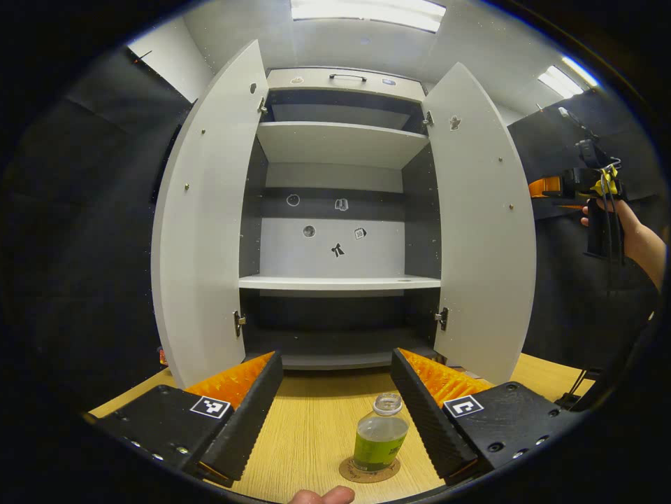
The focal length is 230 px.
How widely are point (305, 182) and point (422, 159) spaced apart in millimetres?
380

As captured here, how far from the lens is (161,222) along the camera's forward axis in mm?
175

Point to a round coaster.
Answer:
[370,471]

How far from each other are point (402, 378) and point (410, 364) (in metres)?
0.01

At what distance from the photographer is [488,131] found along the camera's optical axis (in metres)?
0.28

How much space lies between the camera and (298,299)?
67.4 centimetres

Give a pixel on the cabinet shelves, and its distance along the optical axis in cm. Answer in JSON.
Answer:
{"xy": [338, 282], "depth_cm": 47.3}

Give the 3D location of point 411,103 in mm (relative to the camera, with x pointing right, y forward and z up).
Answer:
(231, 514, 520)

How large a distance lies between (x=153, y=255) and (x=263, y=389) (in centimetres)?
18.3

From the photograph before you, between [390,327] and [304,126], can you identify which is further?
[390,327]

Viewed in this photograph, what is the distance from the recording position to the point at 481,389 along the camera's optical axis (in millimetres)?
73

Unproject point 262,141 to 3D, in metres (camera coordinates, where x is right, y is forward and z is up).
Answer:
(-0.212, 0.551, 0.365)

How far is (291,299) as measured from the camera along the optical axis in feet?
2.20

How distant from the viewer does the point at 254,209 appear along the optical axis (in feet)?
1.92

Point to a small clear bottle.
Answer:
[381, 442]

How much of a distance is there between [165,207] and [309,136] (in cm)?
49.0

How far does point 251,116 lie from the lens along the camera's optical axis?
402 mm

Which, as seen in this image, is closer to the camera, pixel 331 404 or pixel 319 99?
pixel 331 404

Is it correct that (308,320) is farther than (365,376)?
Yes

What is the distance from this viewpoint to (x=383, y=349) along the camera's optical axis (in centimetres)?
49.8
